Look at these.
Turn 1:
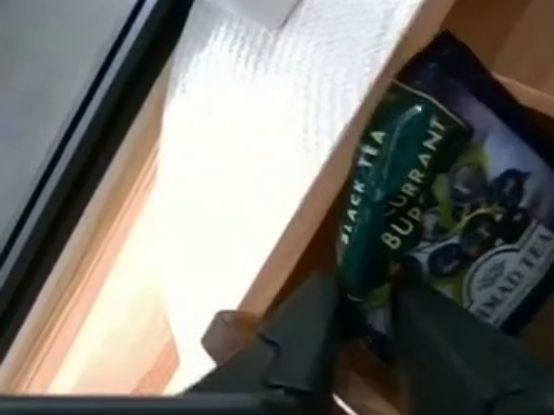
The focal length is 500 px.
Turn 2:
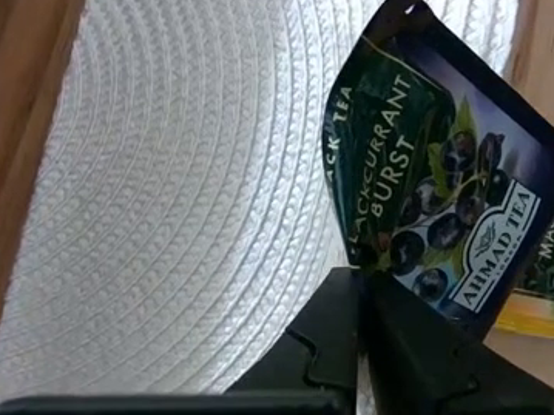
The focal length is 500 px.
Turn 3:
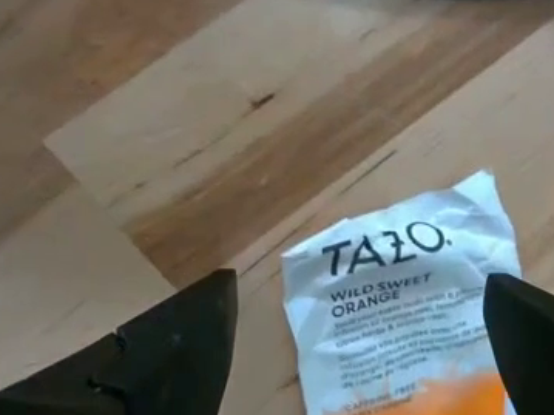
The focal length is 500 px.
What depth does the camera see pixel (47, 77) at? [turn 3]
about 0.099 meters
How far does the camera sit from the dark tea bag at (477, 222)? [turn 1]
about 0.094 meters
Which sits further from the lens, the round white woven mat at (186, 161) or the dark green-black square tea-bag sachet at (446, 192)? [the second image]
the round white woven mat
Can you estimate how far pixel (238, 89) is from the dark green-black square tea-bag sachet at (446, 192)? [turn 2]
about 0.083 meters
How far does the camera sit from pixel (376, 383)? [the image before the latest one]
about 0.089 meters
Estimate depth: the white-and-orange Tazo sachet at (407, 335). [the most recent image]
about 0.129 meters
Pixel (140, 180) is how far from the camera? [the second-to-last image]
about 0.166 meters
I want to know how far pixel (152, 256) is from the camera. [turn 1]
about 0.219 meters
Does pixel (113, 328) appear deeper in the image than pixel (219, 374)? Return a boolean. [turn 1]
true
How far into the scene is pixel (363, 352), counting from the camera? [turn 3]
about 0.127 meters
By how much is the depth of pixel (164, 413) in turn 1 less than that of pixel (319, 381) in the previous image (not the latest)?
0.026 meters
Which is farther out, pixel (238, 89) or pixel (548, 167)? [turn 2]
pixel (238, 89)
